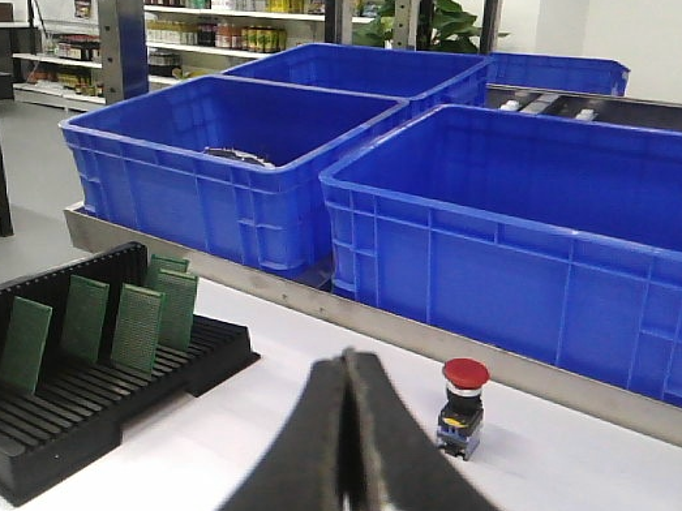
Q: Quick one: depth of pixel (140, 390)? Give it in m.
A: 0.569 metres
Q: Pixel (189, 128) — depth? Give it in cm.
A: 113.1 centimetres
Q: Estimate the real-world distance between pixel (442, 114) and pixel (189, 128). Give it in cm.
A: 47.3 centimetres
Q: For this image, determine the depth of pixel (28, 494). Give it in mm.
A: 492 millimetres
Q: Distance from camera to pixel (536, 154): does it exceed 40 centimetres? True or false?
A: true
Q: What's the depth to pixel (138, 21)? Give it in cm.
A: 114.0 centimetres
